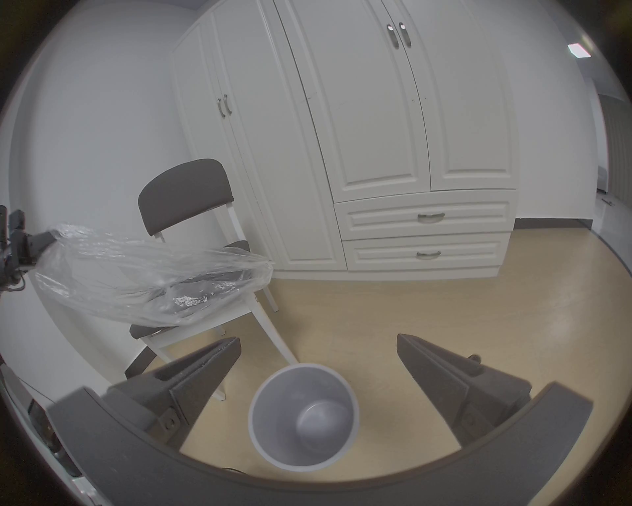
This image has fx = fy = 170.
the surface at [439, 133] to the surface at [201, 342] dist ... 1435 mm.
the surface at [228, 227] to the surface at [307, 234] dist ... 551 mm.
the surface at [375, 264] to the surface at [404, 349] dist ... 771 mm.
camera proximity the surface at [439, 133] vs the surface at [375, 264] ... The surface at [439, 133].
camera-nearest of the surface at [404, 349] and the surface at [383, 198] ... The surface at [404, 349].
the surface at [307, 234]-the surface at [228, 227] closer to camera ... The surface at [307, 234].
